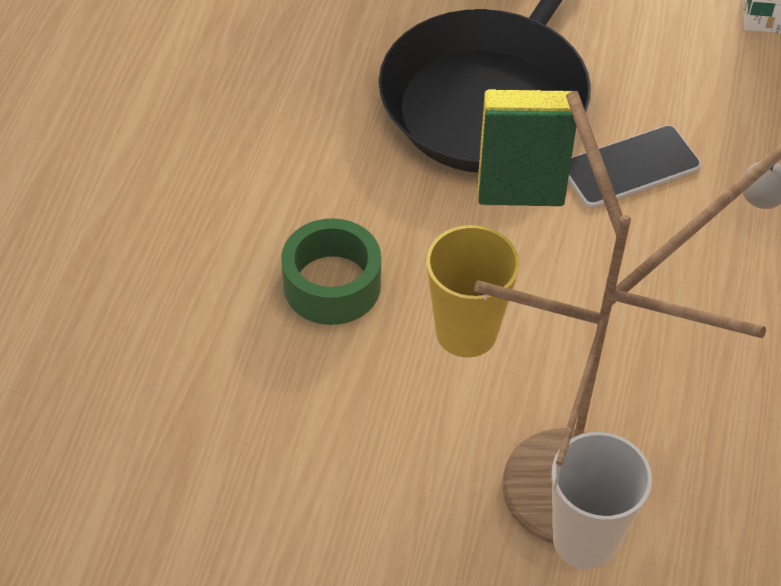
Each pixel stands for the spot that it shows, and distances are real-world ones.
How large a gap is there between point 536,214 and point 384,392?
286mm

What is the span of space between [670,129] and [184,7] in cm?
60.4

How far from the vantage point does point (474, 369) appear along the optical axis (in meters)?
1.528

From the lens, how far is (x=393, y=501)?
1.437m

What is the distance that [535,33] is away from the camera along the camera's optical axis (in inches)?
69.57

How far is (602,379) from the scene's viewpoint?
152.3 cm

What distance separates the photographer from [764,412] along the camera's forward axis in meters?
1.502

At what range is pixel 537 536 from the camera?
1.411m

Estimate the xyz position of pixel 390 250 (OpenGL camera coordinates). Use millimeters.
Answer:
(0, 45, -1617)

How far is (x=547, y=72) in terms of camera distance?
176.8cm

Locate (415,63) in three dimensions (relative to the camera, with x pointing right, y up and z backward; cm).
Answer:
(2.9, 26.8, -176.5)

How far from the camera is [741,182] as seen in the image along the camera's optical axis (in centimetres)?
120.2

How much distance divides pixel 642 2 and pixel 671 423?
1.983 ft

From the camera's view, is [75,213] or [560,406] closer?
[560,406]

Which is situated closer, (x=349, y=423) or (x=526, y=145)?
(x=526, y=145)

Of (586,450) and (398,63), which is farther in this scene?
(398,63)

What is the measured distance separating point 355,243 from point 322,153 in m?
0.163
